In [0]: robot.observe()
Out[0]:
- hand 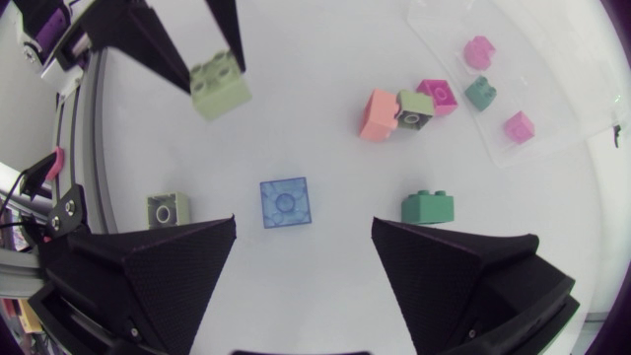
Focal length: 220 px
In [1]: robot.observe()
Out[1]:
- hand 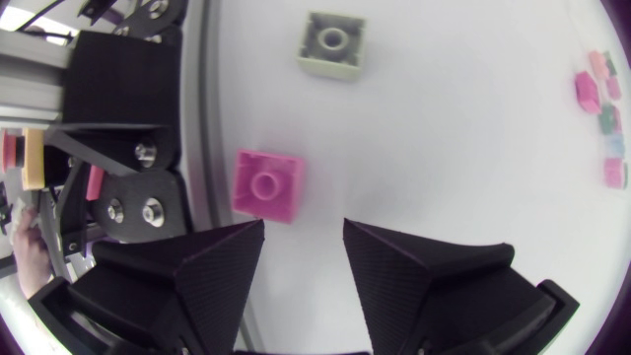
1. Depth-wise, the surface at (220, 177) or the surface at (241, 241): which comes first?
Closer: the surface at (241, 241)
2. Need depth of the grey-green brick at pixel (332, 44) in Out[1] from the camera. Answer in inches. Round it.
Roughly 4 inches.
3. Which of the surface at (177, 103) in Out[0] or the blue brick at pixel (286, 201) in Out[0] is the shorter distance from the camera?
The blue brick at pixel (286, 201) in Out[0], it seems.
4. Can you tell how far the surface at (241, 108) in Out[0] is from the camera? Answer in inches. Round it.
I'd estimate 8 inches.
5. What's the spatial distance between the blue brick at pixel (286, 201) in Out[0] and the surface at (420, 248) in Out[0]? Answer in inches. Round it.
About 4 inches, straight-line.
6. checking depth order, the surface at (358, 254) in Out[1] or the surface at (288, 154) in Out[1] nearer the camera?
That's the surface at (358, 254) in Out[1].
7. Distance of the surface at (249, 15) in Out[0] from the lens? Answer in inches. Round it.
It's roughly 9 inches from the lens.
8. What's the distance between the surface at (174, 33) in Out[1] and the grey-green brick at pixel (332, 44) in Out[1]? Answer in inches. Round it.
Somewhere around 3 inches.
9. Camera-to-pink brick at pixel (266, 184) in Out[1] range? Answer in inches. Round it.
4 inches or so.
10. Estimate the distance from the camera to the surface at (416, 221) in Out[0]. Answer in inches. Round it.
Its depth is about 6 inches.
